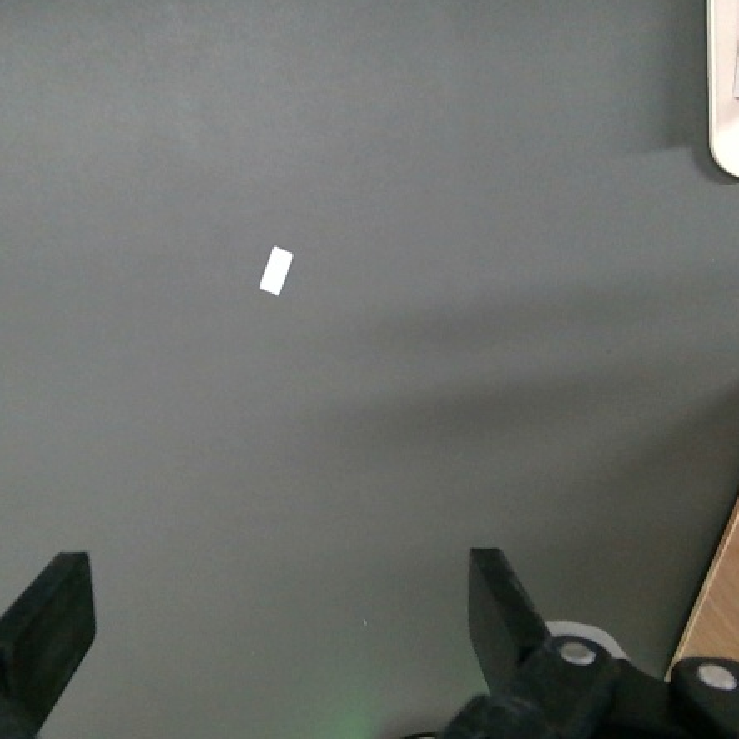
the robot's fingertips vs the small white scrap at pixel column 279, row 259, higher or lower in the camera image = lower
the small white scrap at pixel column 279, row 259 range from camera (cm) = 54.3
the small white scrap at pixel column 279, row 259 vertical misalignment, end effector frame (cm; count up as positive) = +6.2
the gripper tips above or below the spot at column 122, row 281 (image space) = below
